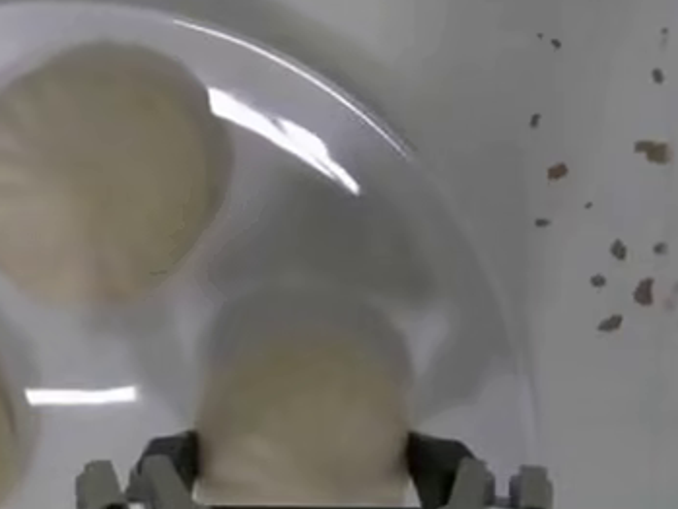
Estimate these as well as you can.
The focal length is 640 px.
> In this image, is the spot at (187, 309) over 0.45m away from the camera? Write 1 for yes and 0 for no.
0
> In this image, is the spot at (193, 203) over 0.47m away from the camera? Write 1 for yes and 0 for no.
0
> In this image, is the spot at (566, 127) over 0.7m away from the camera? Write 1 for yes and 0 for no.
0
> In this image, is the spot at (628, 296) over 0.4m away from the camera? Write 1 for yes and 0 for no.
0
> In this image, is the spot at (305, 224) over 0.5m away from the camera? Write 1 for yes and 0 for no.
0
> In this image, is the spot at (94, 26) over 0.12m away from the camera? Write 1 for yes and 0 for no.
1
